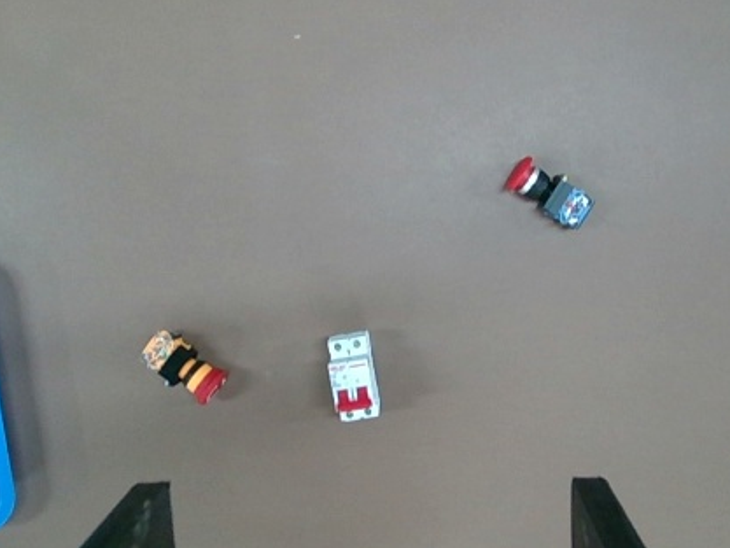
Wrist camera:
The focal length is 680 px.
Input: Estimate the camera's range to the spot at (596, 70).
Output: 24.8 in
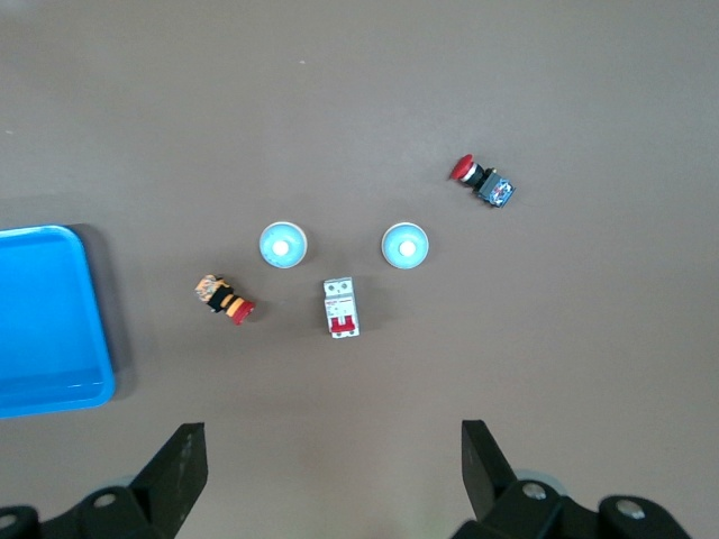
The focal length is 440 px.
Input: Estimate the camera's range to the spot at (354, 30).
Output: 21.9 in
